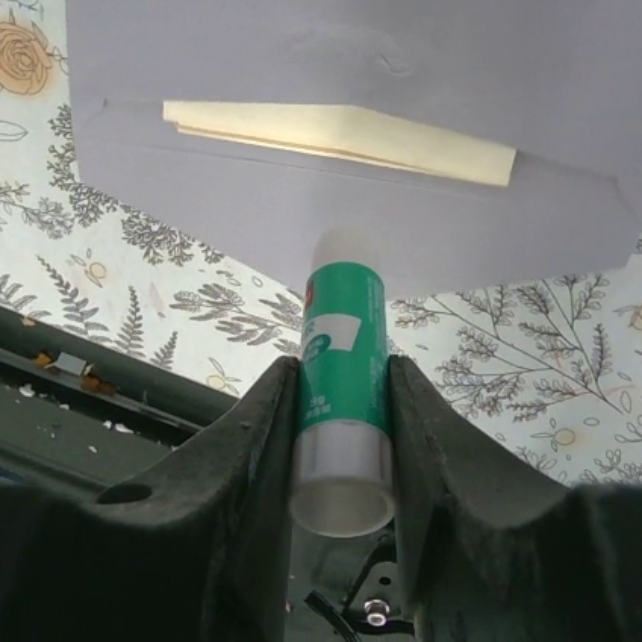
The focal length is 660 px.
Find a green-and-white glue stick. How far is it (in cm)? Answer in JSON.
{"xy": [342, 456], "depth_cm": 11.4}
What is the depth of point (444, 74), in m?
0.232
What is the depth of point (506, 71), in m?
0.229
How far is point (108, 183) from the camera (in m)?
0.269
